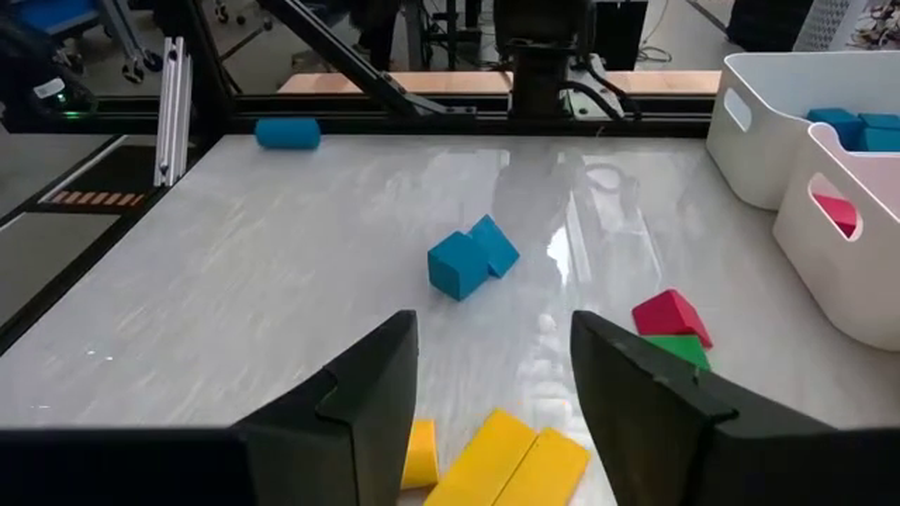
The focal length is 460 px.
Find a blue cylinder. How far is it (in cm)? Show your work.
Location: (283, 132)
Edges: (255, 134), (319, 134)
Span in the image = 319 − 255 = 64 px
Actual span ≈ 6.9 cm
Depth = focal length × actual span / span in the image = 460 × 6.9 / 64 = 49.6 cm
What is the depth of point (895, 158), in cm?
31.8
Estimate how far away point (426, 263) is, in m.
0.345
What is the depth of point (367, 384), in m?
0.068
